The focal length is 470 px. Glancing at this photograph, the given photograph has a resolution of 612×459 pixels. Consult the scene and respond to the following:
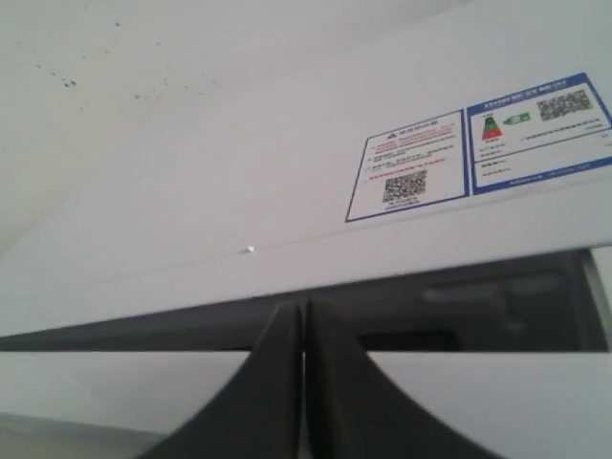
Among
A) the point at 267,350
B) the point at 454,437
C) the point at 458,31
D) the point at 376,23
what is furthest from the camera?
the point at 376,23

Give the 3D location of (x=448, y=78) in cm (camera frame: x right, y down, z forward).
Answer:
(6.9, -6.3, 22.9)

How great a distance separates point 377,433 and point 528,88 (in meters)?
0.165

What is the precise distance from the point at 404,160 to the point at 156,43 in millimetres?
329

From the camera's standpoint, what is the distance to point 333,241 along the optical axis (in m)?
0.163

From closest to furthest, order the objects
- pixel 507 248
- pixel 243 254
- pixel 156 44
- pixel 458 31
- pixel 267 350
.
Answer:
pixel 267 350 < pixel 507 248 < pixel 243 254 < pixel 458 31 < pixel 156 44

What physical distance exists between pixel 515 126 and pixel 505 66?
5.6 centimetres

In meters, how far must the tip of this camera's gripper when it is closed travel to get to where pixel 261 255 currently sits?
0.060

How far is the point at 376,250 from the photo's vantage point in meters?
0.149

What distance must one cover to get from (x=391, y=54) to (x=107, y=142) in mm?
346

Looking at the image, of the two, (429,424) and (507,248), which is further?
(507,248)

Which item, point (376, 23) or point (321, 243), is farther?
point (376, 23)

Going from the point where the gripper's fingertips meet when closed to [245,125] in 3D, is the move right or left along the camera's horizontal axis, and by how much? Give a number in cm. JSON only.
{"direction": "left", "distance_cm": 3.9}

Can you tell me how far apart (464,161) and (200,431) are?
13.2cm

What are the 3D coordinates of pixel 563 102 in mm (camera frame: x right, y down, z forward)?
(91, -37, 167)

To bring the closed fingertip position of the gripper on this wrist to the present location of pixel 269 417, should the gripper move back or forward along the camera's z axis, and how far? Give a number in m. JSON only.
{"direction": "back", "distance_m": 0.051}

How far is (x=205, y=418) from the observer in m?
0.069

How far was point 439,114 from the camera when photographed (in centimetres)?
20.3

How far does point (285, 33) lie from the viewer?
15.73 inches

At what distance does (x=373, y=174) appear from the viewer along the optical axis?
0.187 m

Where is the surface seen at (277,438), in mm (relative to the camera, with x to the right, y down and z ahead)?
(-3, 30, 63)

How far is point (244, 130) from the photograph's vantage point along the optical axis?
1.011 ft

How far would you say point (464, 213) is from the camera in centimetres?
14.4

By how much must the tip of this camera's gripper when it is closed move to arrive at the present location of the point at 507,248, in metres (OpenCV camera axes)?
(0.054, -0.022, 0.005)

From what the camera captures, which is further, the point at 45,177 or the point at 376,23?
the point at 45,177

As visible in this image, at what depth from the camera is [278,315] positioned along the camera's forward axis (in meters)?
0.107

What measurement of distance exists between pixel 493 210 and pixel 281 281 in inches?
2.77
